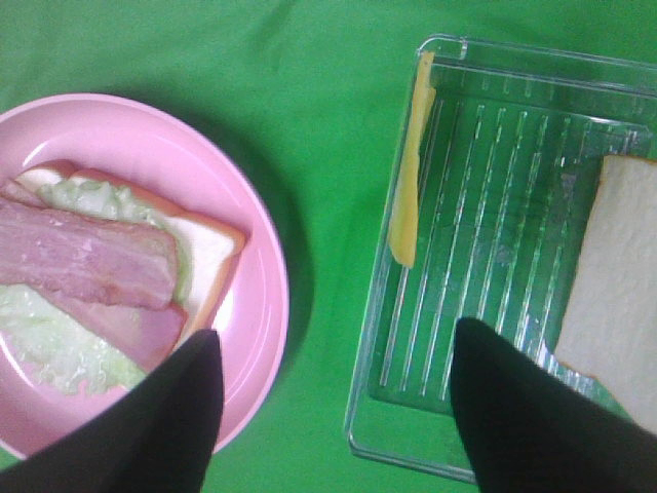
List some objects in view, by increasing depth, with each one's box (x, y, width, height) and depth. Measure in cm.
1. yellow cheese slice: [388, 51, 48, 217], 20.2 cm
2. bread slice: [555, 156, 102, 277], 23.1 cm
3. pink ham slice: [0, 193, 178, 116], 27.1 cm
4. clear plastic container: [346, 35, 311, 447], 27.3 cm
5. pink ham slice: [39, 291, 148, 81], 27.3 cm
6. bread slice: [15, 160, 230, 185], 27.3 cm
7. pink plate: [0, 93, 288, 365], 28.9 cm

